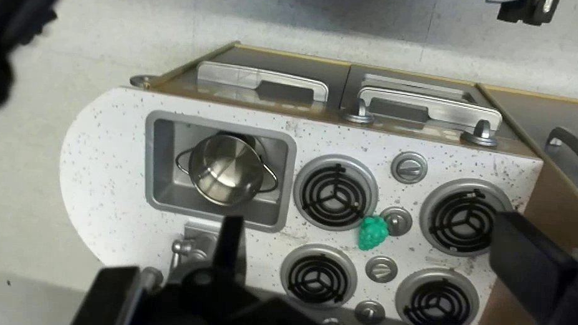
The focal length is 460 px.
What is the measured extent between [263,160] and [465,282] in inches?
15.09

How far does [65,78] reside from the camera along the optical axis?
139.0cm

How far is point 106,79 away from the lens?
4.483 feet

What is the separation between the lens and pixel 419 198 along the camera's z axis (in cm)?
70.7

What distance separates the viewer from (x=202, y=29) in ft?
4.123

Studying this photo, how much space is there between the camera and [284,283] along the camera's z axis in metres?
0.815

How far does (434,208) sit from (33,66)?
4.157 ft

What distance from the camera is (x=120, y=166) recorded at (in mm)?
807

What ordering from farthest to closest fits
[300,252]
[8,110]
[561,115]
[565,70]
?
[8,110]
[565,70]
[561,115]
[300,252]

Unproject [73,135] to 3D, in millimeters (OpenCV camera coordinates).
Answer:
(-375, -47, 799)

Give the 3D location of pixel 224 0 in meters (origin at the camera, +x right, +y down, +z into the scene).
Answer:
(-0.168, -0.423, 1.216)

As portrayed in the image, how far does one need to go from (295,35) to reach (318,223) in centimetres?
63.1

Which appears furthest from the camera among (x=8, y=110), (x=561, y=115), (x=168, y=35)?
(x=8, y=110)

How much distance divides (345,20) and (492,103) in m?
0.424

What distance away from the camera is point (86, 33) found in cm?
132.6

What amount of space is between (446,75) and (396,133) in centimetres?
57.3

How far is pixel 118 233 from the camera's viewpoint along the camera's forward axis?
2.832 ft

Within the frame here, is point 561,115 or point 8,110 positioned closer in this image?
point 561,115

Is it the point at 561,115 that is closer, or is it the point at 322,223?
the point at 322,223

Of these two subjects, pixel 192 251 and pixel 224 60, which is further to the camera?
pixel 224 60

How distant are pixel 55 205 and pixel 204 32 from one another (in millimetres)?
815

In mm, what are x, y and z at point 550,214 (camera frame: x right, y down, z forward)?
(350, 70, 610)

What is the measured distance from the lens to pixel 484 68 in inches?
45.34
